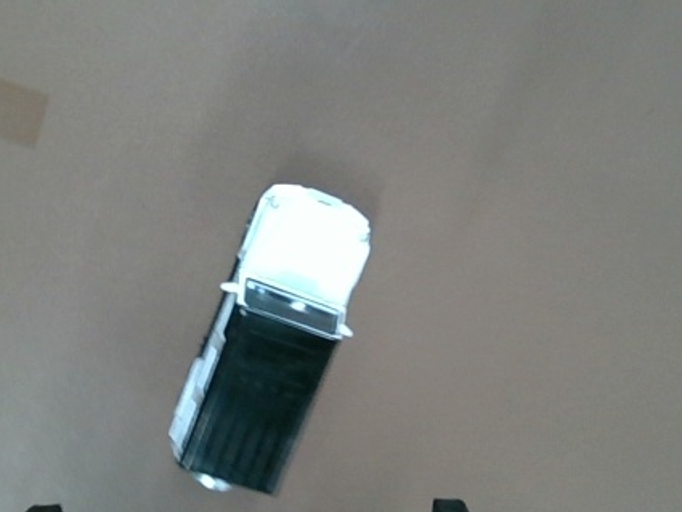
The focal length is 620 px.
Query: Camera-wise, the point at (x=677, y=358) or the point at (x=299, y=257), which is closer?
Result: point at (x=299, y=257)
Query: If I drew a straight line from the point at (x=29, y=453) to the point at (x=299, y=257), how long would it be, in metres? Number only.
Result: 0.156
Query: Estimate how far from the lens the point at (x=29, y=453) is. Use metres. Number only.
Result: 0.273
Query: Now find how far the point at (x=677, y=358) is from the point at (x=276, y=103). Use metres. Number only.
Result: 0.240
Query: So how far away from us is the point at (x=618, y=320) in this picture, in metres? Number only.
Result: 0.320
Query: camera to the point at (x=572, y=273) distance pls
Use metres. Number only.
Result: 0.311
